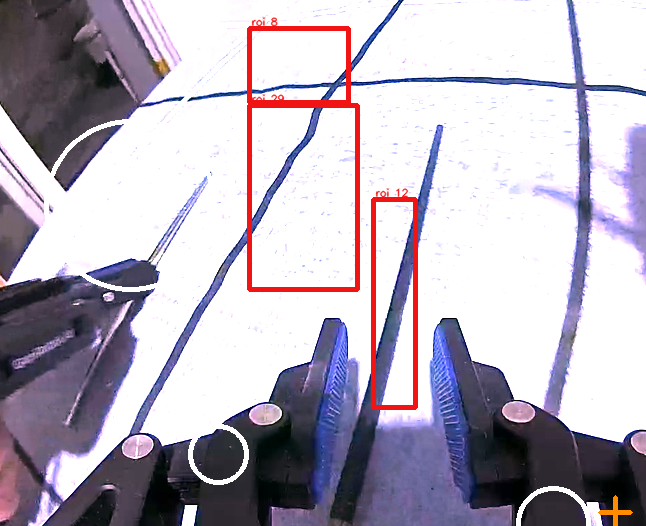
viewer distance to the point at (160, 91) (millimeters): 401
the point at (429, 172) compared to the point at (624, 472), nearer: point at (624, 472)
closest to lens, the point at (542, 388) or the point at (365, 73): point at (542, 388)
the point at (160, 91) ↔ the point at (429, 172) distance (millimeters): 329
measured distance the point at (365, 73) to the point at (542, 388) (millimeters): 239
